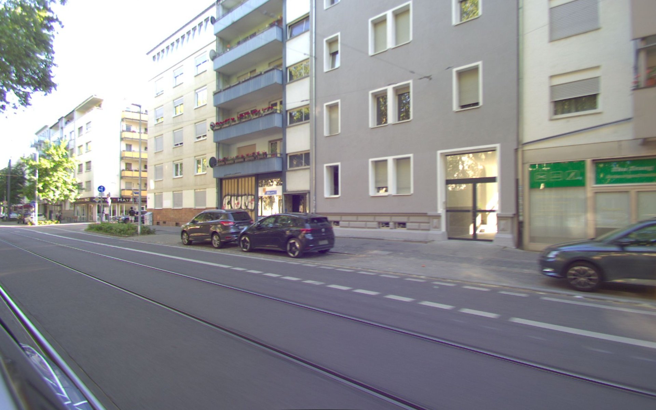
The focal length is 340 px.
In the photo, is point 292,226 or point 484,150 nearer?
point 292,226

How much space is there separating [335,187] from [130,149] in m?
43.4

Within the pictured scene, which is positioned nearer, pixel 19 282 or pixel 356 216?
pixel 19 282

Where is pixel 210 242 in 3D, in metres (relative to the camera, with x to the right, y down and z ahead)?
(-5.07, 1.70, 15.41)

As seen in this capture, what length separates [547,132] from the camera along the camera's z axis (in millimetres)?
12224

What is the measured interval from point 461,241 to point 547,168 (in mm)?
4171

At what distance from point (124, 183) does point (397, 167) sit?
47.0 meters

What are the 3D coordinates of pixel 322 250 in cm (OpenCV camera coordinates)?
(-2, 160, 1197)

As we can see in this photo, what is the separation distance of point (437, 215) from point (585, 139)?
569cm

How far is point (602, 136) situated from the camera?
442 inches

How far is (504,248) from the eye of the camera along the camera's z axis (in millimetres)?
12650

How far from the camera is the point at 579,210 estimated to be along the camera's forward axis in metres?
11.7

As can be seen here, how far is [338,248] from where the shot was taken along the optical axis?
46.5ft

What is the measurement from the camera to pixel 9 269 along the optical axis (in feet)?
30.3

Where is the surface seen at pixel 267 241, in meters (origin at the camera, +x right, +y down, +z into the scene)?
(-2.07, 1.35, 12.67)

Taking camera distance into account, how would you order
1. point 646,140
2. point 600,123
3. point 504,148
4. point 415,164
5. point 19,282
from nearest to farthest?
1. point 19,282
2. point 646,140
3. point 600,123
4. point 504,148
5. point 415,164

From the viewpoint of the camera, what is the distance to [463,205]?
1669cm

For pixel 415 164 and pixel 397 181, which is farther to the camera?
pixel 397 181

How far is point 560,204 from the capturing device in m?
12.1

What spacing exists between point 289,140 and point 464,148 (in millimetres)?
10865

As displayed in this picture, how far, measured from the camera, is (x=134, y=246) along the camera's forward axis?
16957 millimetres

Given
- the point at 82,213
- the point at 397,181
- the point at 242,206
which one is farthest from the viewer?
the point at 82,213

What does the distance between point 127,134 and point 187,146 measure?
26.3 m
